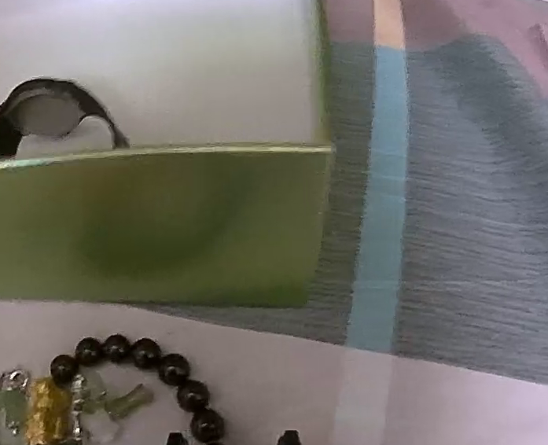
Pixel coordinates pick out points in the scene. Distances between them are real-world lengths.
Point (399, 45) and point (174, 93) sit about 11 centimeters from each other.
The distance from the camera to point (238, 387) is 14 centimeters.
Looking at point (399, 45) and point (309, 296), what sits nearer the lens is point (309, 296).
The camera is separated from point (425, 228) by 17 centimeters.
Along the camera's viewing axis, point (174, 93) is 21 centimeters out.
